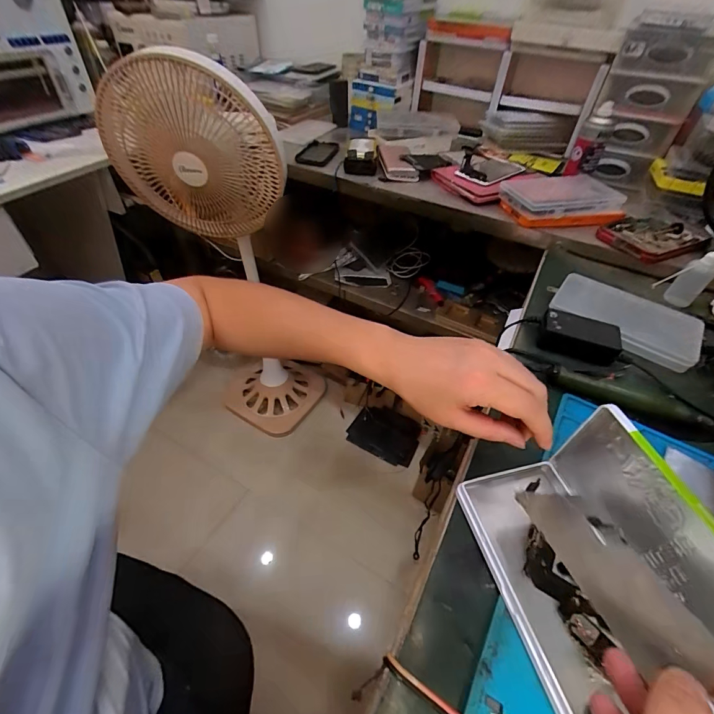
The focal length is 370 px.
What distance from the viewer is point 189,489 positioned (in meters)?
1.10

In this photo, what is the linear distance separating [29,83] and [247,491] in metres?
1.18

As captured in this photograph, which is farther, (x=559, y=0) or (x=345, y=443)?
(x=345, y=443)

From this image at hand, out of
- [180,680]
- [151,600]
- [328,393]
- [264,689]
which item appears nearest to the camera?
[180,680]

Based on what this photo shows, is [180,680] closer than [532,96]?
Yes

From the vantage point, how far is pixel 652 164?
67.1cm

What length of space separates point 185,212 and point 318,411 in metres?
0.73

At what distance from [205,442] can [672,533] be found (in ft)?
3.81

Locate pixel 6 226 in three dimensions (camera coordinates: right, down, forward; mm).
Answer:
(-717, -267, 759)

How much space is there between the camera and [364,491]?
1.13 meters

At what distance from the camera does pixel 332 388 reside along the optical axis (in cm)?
133.9

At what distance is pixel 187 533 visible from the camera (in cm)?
102.1

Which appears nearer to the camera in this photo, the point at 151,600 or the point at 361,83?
the point at 151,600

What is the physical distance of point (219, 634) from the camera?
0.52 m

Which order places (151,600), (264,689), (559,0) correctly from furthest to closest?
(264,689) > (559,0) > (151,600)

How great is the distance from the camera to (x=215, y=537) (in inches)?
40.35

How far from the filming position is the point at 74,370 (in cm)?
23.4

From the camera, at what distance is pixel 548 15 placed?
2.299 feet

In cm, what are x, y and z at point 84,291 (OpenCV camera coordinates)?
(-20.1, -4.8, 27.4)

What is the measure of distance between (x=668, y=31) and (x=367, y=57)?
542 mm

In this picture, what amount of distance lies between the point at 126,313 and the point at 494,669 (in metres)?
0.37

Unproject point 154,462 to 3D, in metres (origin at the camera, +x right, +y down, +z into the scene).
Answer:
(-0.607, 0.314, 1.110)

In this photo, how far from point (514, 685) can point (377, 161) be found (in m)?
0.79
